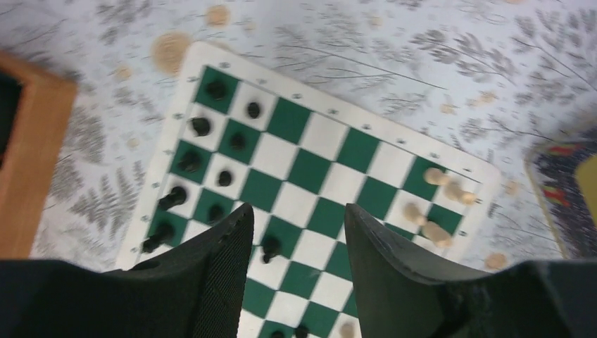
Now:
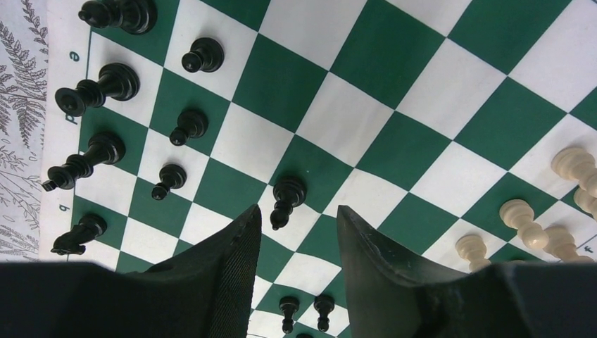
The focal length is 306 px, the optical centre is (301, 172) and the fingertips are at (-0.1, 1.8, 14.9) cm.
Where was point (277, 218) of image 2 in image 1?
[264, 258]
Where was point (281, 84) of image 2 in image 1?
[262, 189]
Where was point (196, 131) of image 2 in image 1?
[218, 217]
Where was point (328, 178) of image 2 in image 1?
[291, 237]
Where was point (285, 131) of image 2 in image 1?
[266, 212]
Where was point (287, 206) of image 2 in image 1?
[269, 252]
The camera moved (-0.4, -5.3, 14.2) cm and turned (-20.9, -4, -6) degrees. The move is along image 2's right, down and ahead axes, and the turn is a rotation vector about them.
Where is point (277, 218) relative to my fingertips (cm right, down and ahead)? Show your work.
In image 1: (264, 258)
Lens distortion: small
With the camera's turn undone = (264, 258) rotated by (20.9, 4, 6) degrees = (284, 141)
Disparity in y = 141 - 218 = -77 px
Pixels from centre = 141 - 172 = -31 px
Depth = (focal length * move down - pixels from centre * move ahead) / disparity = (306 * (-5.3) - (-31) * 14.2) / (-77) = (-1621.8 - (-440.2)) / (-77) = -1181.6 / (-77) = 15.3 cm
Right of the camera = (x - centre x) * depth / focal length = (277 - 301) * 15.3 / 306 = -1.2 cm
Down from the camera = (y - centre y) * depth / focal length = (218 - 172) * 15.3 / 306 = 2.3 cm
From the fingertips = (right, down, depth) - fingertips = (-1.2, 2.3, 15.3) - (-0.1, 1.8, 14.9) = (-1.1, 0.5, 0.4) cm
Would closing now pinch that exact spot? yes
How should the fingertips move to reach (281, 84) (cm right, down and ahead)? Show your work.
In image 1: (262, 189)
Lens distortion: small
With the camera's turn undone = (262, 189) rotated by (20.9, 4, 6) degrees = (287, 71)
Disparity in y = 71 - 84 = -13 px
Pixels from centre = 71 - 172 = -101 px
Depth = (focal length * move down - pixels from centre * move ahead) / disparity = (306 * (-5.3) - (-101) * 14.2) / (-13) = (-1621.8 - (-1434.2)) / (-13) = -187.6 / (-13) = 14.4 cm
Right of the camera = (x - centre x) * depth / focal length = (281 - 301) * 14.4 / 306 = -0.9 cm
Down from the camera = (y - centre y) * depth / focal length = (84 - 172) * 14.4 / 306 = -4.1 cm
From the fingertips = (right, down, depth) - fingertips = (-0.9, -4.1, 14.4) - (-0.1, 1.8, 14.9) = (-0.8, -5.9, -0.5) cm
Would closing now pinch that exact spot? no
